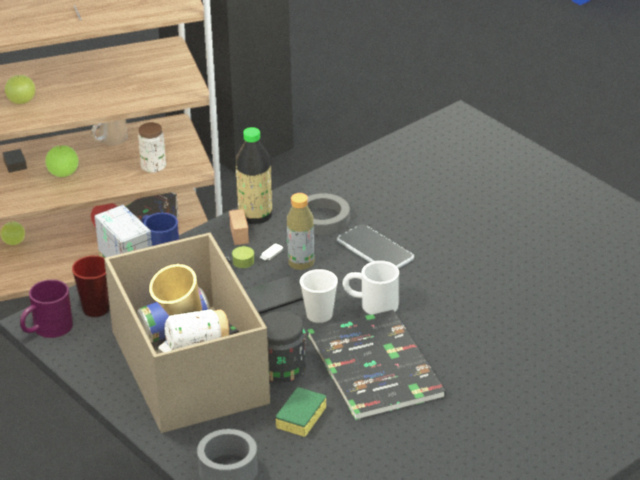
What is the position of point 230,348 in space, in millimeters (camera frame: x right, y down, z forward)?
(-152, 184, 3050)

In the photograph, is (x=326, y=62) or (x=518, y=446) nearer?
(x=518, y=446)

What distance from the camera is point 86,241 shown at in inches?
182.61

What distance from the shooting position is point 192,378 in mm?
3056

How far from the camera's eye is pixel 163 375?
9.934ft

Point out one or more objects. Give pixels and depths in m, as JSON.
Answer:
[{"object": "bottle", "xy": [254, 179], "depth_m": 3.530}, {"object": "cap", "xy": [243, 257], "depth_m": 3.468}]

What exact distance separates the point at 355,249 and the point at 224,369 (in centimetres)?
53.2

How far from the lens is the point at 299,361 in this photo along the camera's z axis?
3185mm

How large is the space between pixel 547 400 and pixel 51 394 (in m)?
1.45

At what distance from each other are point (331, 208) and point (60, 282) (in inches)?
23.96

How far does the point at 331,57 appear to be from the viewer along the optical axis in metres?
5.41

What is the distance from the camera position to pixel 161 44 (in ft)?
14.85

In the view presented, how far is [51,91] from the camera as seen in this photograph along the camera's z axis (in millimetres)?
4352

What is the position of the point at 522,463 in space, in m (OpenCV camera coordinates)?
(0.340, 0.376, 3.021)

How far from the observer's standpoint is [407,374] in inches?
125.58

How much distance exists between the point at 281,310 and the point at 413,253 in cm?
30.8

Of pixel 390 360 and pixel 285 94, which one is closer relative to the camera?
pixel 390 360

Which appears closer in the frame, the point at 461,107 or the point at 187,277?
the point at 187,277
